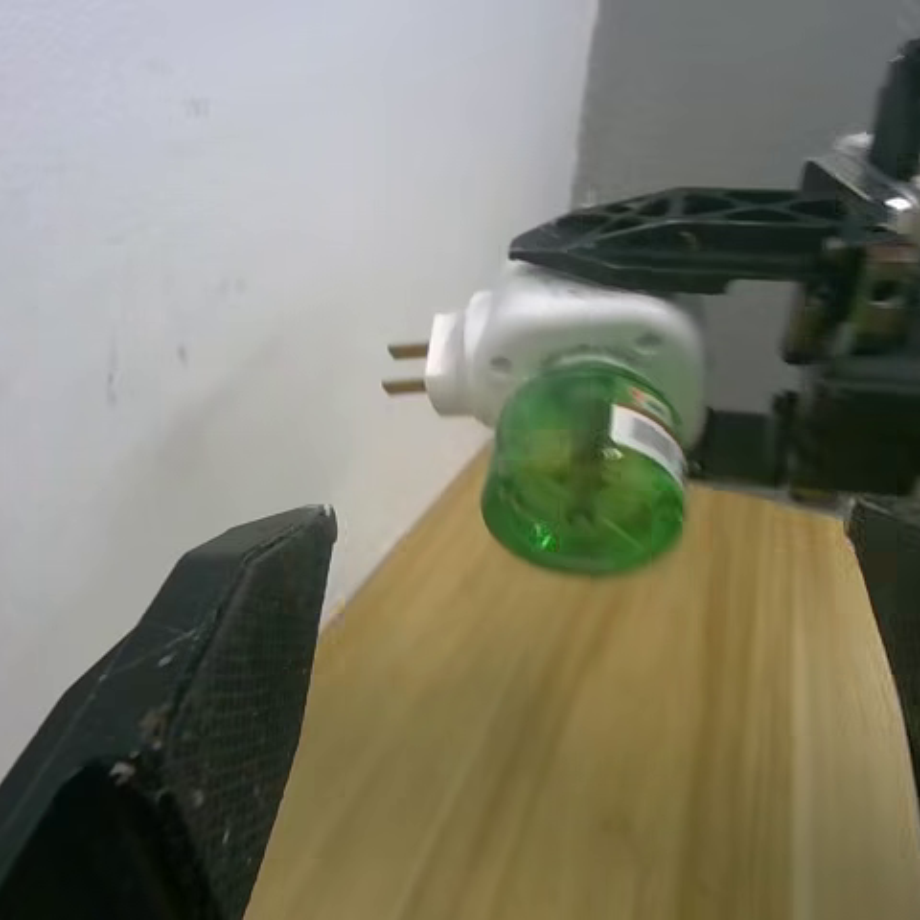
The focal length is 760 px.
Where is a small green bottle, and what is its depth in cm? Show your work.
Position in the image: (587, 480)
Endpoints: (496, 451), (683, 480)
Apparent span = √((683 - 496)² + (480 - 451)²) = 189 px
Real span ≈ 3.6 cm
Depth = focal length · real span / apparent span = 760 · 3.6 / 189 = 14.5 cm
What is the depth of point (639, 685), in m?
0.375
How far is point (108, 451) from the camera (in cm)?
22.4
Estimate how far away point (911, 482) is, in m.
0.162
